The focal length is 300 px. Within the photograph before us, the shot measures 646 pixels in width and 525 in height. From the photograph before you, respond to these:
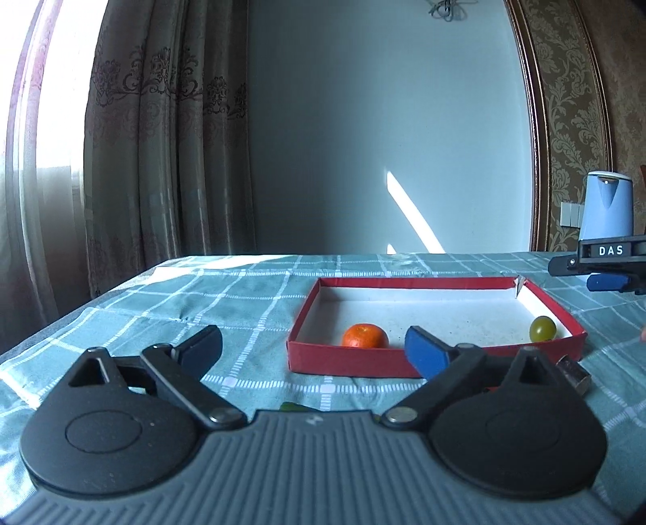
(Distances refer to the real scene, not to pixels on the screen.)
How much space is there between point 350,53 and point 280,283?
1118 mm

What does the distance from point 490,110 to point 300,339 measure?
45.61 inches

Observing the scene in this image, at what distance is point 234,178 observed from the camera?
1297 millimetres

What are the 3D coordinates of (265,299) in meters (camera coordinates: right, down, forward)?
(-0.072, 0.065, 0.442)

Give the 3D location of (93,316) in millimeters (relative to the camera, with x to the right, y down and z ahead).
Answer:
(-331, 91, 357)

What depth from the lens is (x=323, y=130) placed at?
1.21 meters

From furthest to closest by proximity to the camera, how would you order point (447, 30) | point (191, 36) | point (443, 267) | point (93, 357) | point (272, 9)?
point (272, 9) → point (447, 30) → point (191, 36) → point (443, 267) → point (93, 357)

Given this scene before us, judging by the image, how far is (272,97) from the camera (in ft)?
4.11

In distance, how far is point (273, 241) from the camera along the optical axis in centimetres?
140.4

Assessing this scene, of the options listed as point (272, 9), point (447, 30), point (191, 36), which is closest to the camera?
point (191, 36)

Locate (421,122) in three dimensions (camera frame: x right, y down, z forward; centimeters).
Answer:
(42.9, -53.1, 106.3)

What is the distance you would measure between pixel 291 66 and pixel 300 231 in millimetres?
782

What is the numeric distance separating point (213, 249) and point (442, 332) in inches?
43.23

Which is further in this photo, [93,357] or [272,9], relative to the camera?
[272,9]

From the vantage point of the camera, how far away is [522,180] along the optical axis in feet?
3.10

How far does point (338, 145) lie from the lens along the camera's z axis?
1209 mm

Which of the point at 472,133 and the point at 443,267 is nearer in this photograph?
the point at 443,267

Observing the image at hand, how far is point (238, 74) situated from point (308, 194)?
0.69 meters

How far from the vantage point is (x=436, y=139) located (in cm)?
105.5

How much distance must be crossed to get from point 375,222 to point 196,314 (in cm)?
96.1

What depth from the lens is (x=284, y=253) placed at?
139.9 cm

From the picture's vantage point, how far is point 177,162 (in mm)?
960

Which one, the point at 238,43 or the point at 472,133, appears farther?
the point at 238,43
